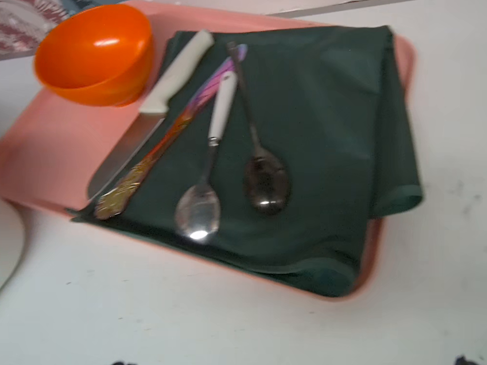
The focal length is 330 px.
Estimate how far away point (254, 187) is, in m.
0.279
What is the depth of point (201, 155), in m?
0.303
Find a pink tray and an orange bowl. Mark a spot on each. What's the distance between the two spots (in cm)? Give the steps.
Pink tray: at (41, 163), depth: about 32.2 cm
Orange bowl: at (92, 62), depth: about 33.7 cm
Offset in the image plane: about 10.7 cm
Depth offset = 33.7 - 32.2 = 1.5 cm
Total distance = sqrt(offset in the image plane^2 + depth offset^2) = sqrt(10.7^2 + 1.5^2) = 10.8 cm
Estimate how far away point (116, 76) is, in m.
0.290
